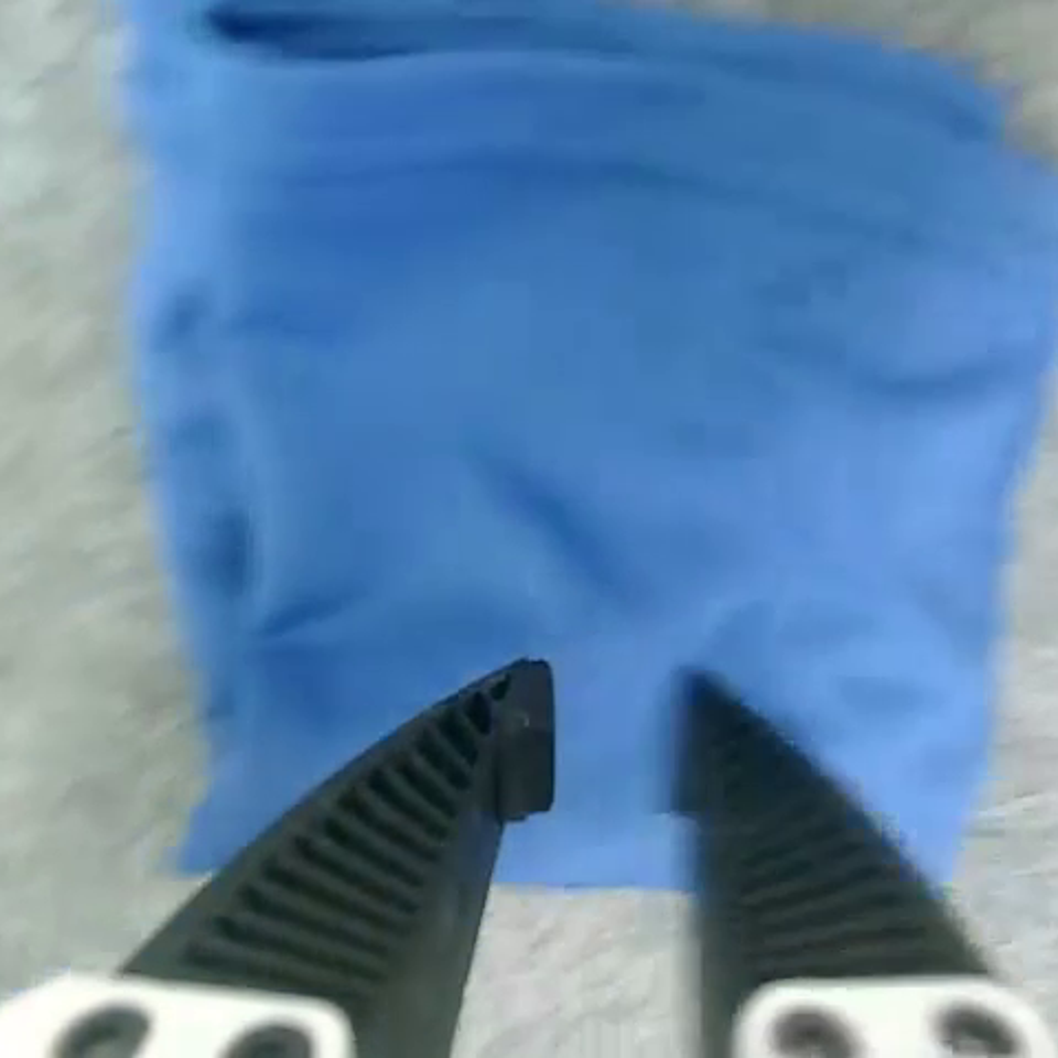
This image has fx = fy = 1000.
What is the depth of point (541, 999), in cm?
23.1
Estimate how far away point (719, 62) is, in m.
0.17
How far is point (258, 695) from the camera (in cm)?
19.6
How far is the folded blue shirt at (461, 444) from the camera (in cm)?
18.9
